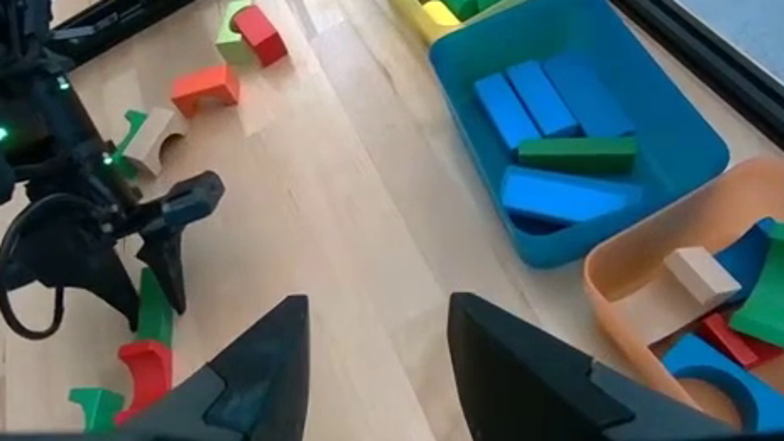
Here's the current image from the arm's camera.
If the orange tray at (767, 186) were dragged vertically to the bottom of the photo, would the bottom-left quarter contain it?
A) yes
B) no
B) no
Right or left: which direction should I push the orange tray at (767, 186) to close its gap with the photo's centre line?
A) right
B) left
B) left
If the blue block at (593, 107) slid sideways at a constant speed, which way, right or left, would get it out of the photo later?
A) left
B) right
A) left
